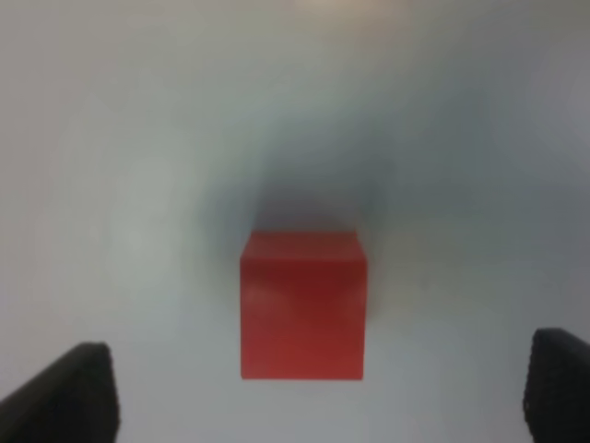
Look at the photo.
the red block how wide
I need it in inches. Number only.
Answer: 1.5
